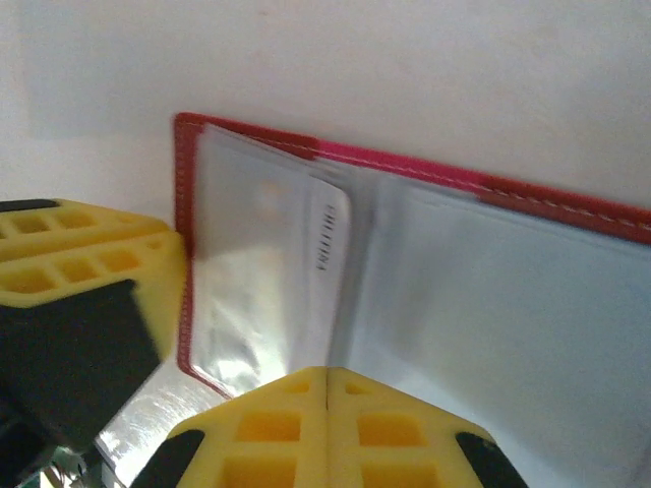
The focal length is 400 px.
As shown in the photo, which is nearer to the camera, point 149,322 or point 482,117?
point 482,117

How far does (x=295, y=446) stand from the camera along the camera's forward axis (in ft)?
0.200

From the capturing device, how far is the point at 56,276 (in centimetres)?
10.4

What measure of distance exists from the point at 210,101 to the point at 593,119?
0.351 feet

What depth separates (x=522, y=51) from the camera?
0.077 m

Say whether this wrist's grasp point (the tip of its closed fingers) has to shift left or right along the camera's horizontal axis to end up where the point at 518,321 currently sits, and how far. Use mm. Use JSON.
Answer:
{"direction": "right", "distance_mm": 42}

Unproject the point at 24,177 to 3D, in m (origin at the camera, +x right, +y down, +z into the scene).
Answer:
(-0.181, -0.040, 0.240)

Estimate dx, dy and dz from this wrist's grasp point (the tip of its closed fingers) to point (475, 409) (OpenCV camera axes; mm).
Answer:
(37, 8, 6)

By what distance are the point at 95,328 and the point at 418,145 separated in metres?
0.093

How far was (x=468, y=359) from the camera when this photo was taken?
98 mm

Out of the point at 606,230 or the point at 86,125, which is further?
the point at 86,125

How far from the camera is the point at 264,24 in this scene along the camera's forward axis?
111 mm

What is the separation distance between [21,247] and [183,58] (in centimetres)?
7.7

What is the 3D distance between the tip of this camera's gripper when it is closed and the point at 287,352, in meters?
0.045

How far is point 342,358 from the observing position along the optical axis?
12.3cm

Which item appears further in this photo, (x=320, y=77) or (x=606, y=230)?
(x=320, y=77)

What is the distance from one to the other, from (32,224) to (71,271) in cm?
2.7

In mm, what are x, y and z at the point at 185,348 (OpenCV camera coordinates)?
(-61, 46, 177)

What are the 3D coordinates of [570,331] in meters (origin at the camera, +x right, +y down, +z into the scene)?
(0.052, 0.019, 0.083)

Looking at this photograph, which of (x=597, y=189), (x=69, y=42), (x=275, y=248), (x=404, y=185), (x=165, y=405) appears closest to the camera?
(x=597, y=189)

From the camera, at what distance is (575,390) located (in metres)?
0.085

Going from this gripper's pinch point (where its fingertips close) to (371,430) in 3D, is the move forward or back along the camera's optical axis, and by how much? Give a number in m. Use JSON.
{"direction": "back", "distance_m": 0.021}

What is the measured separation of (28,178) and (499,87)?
10.39 inches

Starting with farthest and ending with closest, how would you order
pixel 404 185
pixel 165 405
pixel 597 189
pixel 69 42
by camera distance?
pixel 165 405 > pixel 69 42 > pixel 404 185 > pixel 597 189

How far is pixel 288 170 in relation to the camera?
118 millimetres

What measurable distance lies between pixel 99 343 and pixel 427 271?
88 millimetres

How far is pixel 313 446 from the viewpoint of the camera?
6.0 cm
